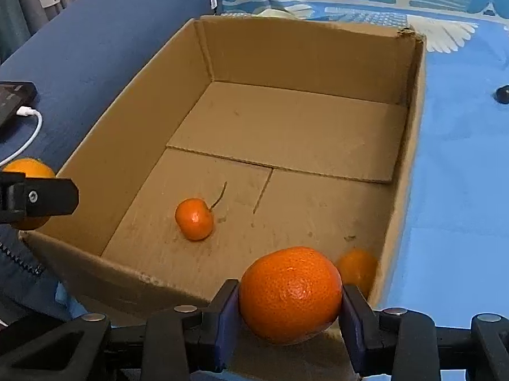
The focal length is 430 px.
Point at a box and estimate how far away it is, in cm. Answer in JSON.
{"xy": [274, 132], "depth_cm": 48.8}
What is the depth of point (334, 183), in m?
0.432
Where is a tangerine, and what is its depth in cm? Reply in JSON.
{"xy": [291, 296], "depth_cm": 12.3}
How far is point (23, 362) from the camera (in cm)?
6.8
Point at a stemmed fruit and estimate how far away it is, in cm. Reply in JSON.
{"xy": [195, 219], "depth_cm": 37.9}
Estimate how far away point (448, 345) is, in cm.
8.9
